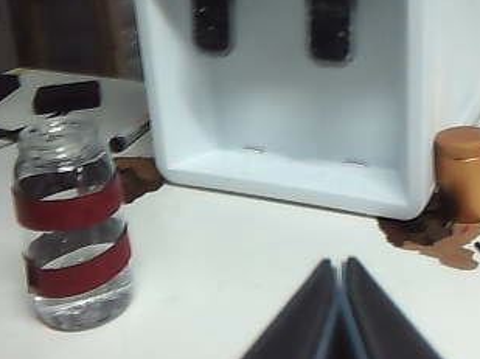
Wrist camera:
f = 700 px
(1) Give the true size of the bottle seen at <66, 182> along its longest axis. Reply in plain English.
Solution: About 13.8 centimeters, I think.
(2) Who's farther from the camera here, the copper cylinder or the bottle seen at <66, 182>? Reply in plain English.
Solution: The copper cylinder is the farther one.
